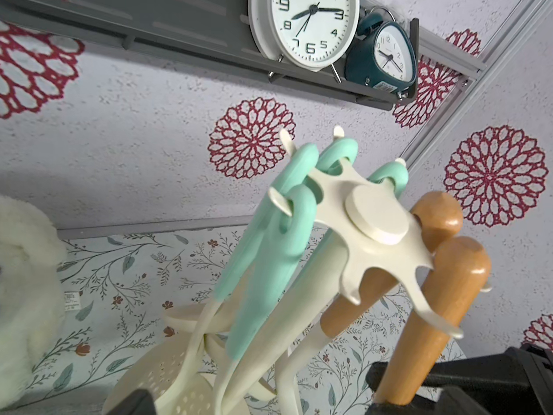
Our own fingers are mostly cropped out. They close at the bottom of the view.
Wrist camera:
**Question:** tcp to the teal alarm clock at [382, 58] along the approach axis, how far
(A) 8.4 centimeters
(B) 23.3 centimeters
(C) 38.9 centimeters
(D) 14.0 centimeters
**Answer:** C

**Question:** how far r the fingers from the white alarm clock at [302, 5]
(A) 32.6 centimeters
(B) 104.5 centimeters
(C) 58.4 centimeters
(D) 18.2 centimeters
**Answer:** A

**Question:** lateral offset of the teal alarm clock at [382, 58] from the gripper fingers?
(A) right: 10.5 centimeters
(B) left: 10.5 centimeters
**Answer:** A

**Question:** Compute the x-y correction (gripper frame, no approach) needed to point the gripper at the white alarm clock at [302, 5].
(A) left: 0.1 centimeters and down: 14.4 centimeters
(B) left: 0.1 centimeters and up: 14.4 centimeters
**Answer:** B

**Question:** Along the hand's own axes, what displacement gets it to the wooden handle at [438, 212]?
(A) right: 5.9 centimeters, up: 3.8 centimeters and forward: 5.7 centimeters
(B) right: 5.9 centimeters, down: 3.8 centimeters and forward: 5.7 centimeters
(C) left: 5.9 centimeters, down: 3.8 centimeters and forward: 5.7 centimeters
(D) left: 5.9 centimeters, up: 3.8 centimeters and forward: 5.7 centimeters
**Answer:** A

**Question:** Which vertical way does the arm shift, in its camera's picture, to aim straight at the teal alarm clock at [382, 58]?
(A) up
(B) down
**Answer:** A

